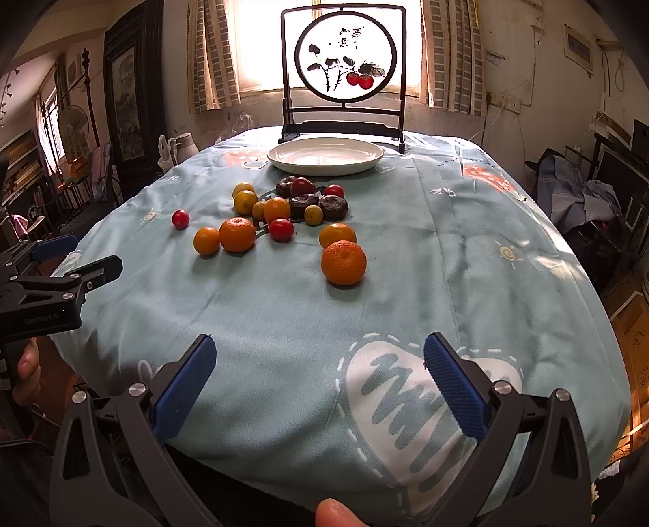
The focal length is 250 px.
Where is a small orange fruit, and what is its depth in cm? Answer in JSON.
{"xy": [343, 262], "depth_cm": 23.5}
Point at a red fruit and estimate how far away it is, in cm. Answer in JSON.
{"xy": [280, 229], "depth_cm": 30.1}
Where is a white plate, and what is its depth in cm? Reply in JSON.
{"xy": [312, 156], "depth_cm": 55.7}
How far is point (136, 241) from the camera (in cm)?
33.1
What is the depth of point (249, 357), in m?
0.180
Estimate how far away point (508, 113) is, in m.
0.868
